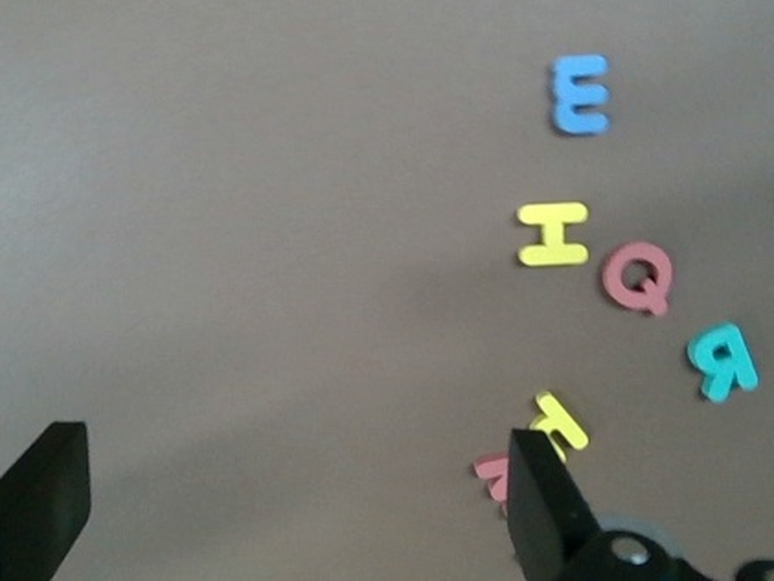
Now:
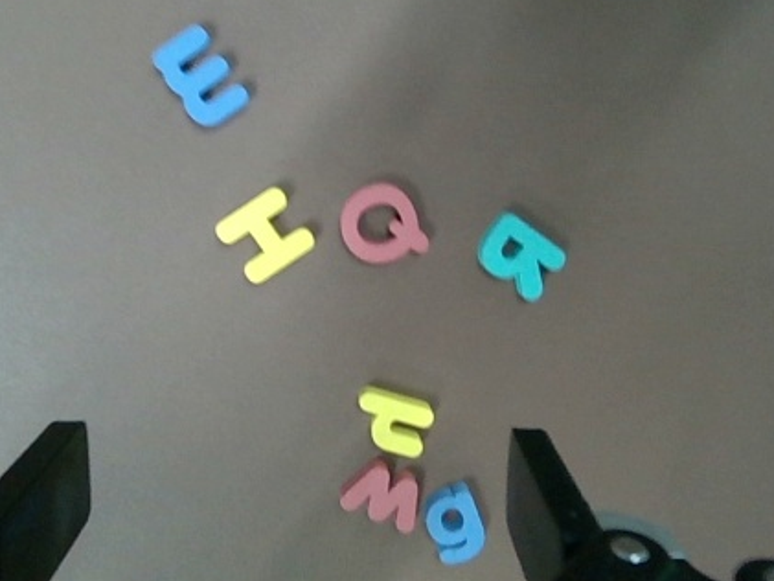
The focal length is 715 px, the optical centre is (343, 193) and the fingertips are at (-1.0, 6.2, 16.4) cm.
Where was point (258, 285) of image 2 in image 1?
[523, 267]
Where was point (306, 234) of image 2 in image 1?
[582, 250]
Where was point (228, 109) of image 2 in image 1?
[586, 127]
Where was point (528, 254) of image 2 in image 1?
[731, 364]
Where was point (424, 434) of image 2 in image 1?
[571, 453]
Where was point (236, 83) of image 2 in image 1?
[603, 112]
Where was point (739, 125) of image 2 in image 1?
out of view
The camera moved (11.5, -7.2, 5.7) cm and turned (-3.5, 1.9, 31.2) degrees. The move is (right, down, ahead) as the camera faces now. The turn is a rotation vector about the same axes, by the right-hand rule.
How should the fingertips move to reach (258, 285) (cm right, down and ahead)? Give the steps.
Match in image 1: (523, 267)
Lens distortion: small
With the camera's turn undone = (523, 267) rotated by (3.5, -1.9, -31.2) degrees = (500, 128)
Parallax in x = 500 - 258 = 242 px
Pixels from centre = 500 - 343 = 157 px
Depth = (focal length * move right - pixels from centre * move ahead) / parallax = (715 * 11.5 - 157 * 5.7) / 242 = (8222.5 - 894.9) / 242 = 7327.6 / 242 = 30.3 cm
Right of the camera = (x - centre x) * depth / focal length = (258 - 343) * 30.3 / 715 = -3.6 cm
Down from the camera = (y - centre y) * depth / focal length = (285 - 193) * 30.3 / 715 = 3.9 cm
Offset = (right, down, depth) - fingertips = (-3.6, 3.9, 30.3) - (-1.0, 6.2, 16.4) = (-2.6, -2.3, 13.9) cm
Between the fingers? no
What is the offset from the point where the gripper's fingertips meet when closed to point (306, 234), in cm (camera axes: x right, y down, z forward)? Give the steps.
Match in image 1: (582, 250)
Lens distortion: small
With the camera's turn undone = (582, 250) rotated by (3.5, -1.9, -31.2) degrees = (541, 83)
Parallax in x = 541 - 306 = 235 px
Pixels from centre = 541 - 343 = 198 px
Depth = (focal length * move right - pixels from centre * move ahead) / parallax = (715 * 11.5 - 198 * 5.7) / 235 = (8222.5 - 1128.6) / 235 = 7093.9 / 235 = 30.2 cm
Right of the camera = (x - centre x) * depth / focal length = (306 - 343) * 30.2 / 715 = -1.6 cm
Down from the camera = (y - centre y) * depth / focal length = (234 - 193) * 30.2 / 715 = 1.7 cm
Offset = (right, down, depth) - fingertips = (-1.6, 1.7, 30.2) - (-1.0, 6.2, 16.4) = (-0.6, -4.5, 13.8) cm
Between the fingers? no
